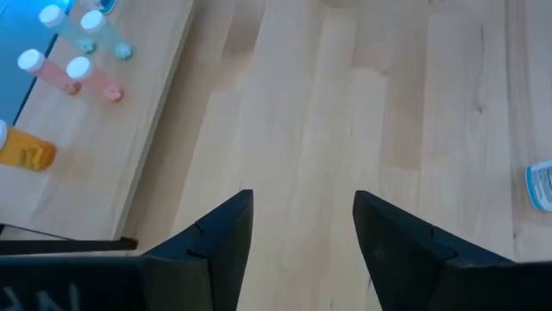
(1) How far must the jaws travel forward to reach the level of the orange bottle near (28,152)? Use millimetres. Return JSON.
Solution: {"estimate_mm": 207}
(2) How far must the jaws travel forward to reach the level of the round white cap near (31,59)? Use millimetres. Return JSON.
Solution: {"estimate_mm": 237}
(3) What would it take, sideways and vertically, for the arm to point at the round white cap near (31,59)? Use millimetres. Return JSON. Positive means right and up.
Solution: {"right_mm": -293, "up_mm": 54}
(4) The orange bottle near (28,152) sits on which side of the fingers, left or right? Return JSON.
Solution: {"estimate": "left"}
